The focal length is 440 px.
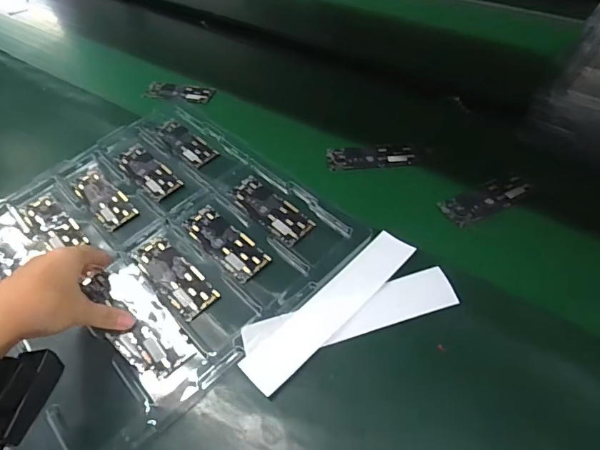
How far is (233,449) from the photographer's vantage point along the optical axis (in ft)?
1.25

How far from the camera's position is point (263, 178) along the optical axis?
0.57m

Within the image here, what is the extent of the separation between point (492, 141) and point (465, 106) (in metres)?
0.12

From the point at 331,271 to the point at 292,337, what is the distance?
0.270 ft

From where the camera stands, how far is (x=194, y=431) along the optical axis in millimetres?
392

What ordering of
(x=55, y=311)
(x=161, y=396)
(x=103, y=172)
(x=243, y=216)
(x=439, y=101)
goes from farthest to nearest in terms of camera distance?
(x=439, y=101) > (x=103, y=172) > (x=243, y=216) > (x=161, y=396) > (x=55, y=311)

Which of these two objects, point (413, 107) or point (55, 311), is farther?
point (413, 107)

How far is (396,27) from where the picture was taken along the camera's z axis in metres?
1.13

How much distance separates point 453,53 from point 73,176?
83.9cm

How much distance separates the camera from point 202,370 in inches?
16.60

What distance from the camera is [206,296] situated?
47.4 cm

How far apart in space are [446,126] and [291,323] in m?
0.76

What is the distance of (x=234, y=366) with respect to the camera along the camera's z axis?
1.376 feet

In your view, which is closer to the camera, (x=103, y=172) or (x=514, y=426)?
(x=514, y=426)

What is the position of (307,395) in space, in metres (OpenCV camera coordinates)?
(0.007, 0.155, 0.399)

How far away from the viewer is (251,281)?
478 millimetres

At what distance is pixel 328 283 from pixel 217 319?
12.2 centimetres

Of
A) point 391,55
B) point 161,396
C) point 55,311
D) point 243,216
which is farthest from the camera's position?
point 391,55

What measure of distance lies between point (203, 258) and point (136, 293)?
0.08 meters

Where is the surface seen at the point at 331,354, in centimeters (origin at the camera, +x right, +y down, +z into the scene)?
(3.0, 12.4, 42.0)

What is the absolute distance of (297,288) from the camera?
463 millimetres

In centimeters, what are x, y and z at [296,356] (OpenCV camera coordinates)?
(-0.3, 12.6, 42.0)

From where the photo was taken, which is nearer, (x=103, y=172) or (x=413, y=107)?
(x=103, y=172)
